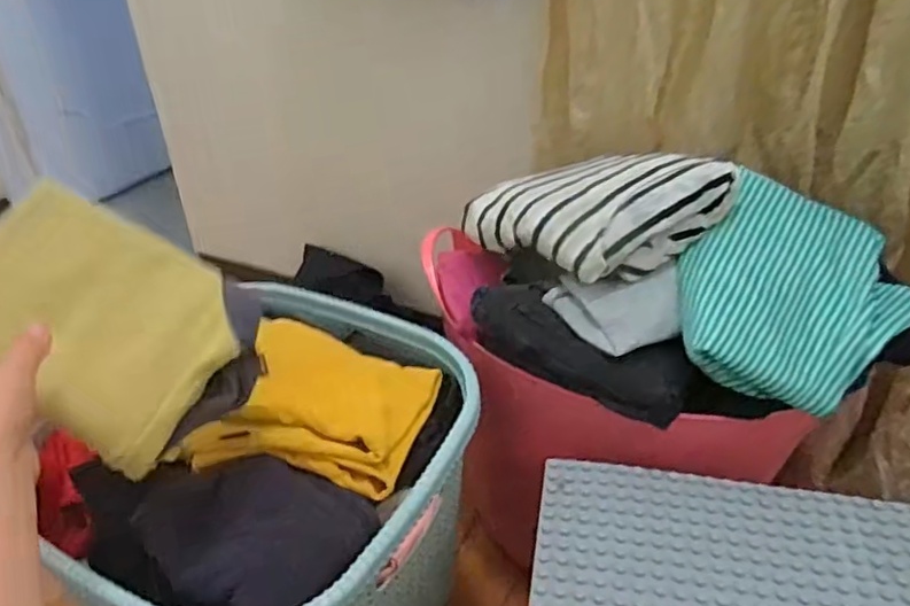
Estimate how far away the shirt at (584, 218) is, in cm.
75.7
